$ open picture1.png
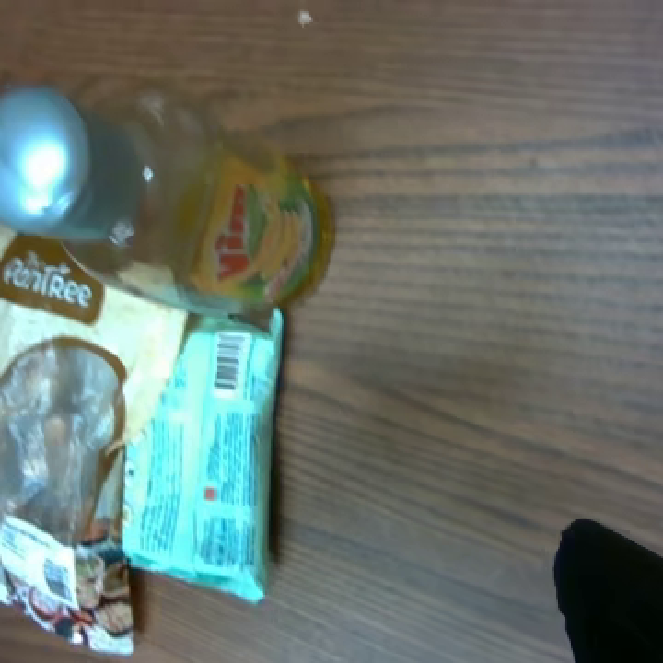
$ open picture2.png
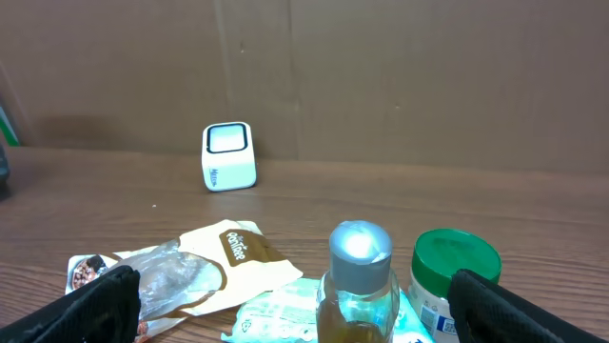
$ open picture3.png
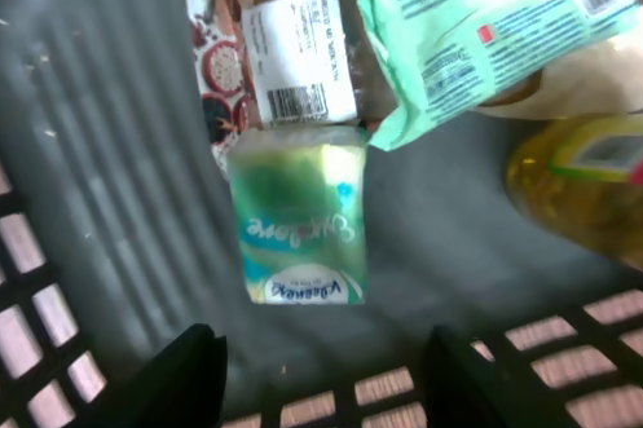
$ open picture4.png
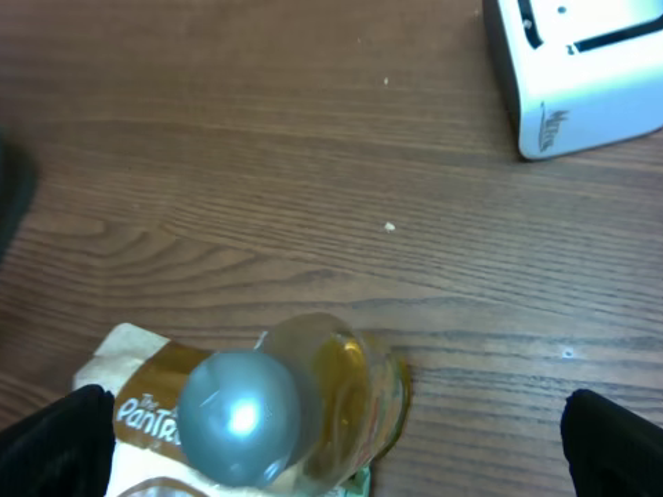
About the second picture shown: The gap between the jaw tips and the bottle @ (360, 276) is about 58 millimetres.
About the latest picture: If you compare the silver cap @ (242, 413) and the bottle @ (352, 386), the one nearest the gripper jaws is the silver cap.
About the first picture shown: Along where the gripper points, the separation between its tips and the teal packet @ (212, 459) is 145 millimetres.
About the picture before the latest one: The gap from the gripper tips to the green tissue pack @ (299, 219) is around 68 millimetres.
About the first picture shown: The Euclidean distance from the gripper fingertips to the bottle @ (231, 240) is 103 millimetres.
